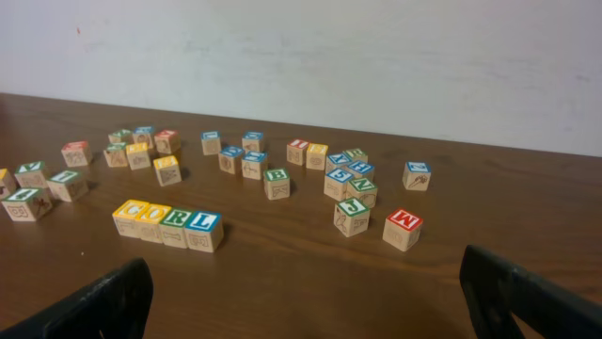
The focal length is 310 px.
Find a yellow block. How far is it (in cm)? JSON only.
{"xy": [133, 208], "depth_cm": 34.9}
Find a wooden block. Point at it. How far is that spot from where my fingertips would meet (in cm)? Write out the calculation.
Where the fingertips would meet: pixel (297, 280), depth ≈ 9.5 cm
Wooden block: pixel (402, 222), depth ≈ 33.1 cm
Forward = object depth - fingertip depth = 33.1 - 9.5 = 23.6 cm
Right of the fingertips ≈ 11.3 cm
Down from the fingertips ≈ 2.5 cm
Total distance = sqrt(forward^2 + right^2 + down^2) = sqrt(23.6^2 + 11.3^2 + 2.5^2) = 26.3 cm
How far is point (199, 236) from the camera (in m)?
0.323
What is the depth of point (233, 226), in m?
0.370
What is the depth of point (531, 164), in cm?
50.6
